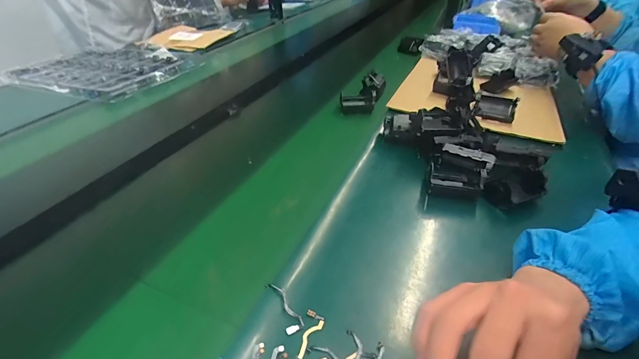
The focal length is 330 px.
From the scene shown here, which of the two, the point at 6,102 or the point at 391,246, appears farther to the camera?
the point at 6,102

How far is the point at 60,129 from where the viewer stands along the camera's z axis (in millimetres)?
695

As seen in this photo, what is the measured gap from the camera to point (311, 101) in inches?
46.29

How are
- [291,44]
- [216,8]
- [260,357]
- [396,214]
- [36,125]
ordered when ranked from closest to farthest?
1. [260,357]
2. [396,214]
3. [36,125]
4. [216,8]
5. [291,44]

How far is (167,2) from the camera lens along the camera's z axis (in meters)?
1.194

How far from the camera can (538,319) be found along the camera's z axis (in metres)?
0.193

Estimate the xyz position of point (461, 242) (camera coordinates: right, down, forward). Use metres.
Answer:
(0.164, 0.073, 0.380)

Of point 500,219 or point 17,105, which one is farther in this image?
point 17,105

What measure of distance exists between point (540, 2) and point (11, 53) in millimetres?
2300

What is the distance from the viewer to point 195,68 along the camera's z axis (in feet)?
2.905

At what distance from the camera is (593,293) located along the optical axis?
10.03 inches

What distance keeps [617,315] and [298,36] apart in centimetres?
148.8

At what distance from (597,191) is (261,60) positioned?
121.7 cm

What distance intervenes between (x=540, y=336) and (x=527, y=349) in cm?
1.0

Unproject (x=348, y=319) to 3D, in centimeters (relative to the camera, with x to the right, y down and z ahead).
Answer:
(2.8, 13.7, 32.1)

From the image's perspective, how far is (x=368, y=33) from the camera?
101.2 cm

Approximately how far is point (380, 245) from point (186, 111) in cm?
72.9

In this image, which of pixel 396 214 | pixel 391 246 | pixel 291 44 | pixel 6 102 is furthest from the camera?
pixel 291 44

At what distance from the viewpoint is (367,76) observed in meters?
0.696

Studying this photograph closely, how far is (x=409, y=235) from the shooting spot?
38.9 centimetres

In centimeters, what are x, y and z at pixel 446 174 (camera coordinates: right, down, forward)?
(17.9, -0.7, 46.3)

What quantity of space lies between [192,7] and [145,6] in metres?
0.165
